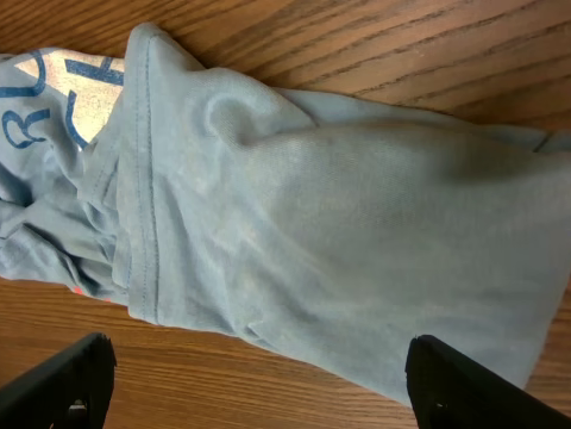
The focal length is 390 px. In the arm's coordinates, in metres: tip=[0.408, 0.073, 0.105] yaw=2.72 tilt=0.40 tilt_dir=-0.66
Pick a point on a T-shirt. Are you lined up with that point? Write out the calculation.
T-shirt: at (325, 225)
Spot straight below the gripper: (338, 225)
Offset right in the image ≈ -0.006 m
Offset up in the image ≈ -0.002 m
Image right, in the arm's axes = (cos(yaw), sin(yaw)) = (cos(2.72), sin(2.72)) = (-0.912, 0.409)
Image up, in the arm's axes = (-sin(yaw), cos(yaw)) = (-0.409, -0.912)
Move = offset right * image right + offset up * image up = -0.006 * (-0.912, 0.409) + (-0.002) * (-0.409, -0.912) = (0.006, -0.001) m
Goal = tip + move = (0.408, 0.073) + (0.006, -0.001) = (0.414, 0.072) m
Length of the move = sqrt(0.006^2 + (-0.001)^2) = 0.006 m
Lined up (within 0.02 m)? 0.006 < 0.02, so yes
